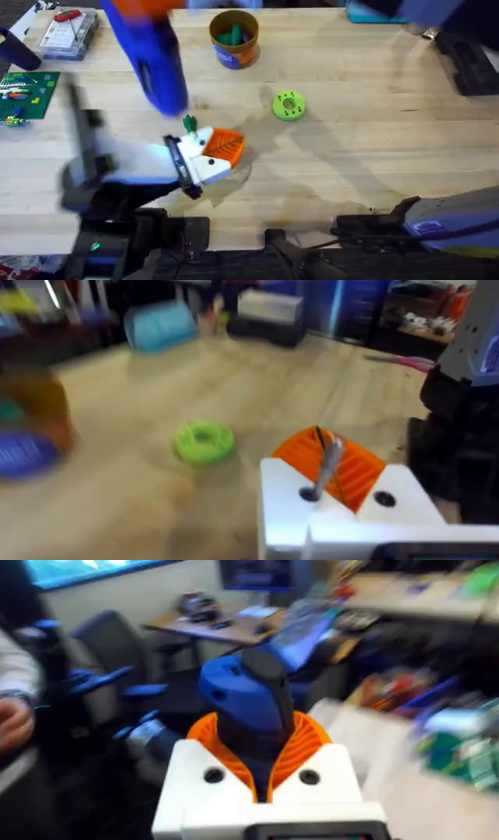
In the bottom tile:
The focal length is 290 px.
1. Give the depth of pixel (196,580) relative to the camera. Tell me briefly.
2.68 meters or so.
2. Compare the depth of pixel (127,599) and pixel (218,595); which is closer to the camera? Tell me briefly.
Pixel (127,599), by the look of it.
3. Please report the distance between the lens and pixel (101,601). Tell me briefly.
Looks like 2.10 meters.
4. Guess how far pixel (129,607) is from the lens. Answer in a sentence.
Pixel (129,607) sits about 2.26 meters away.
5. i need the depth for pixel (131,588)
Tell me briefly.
Around 2.26 meters.
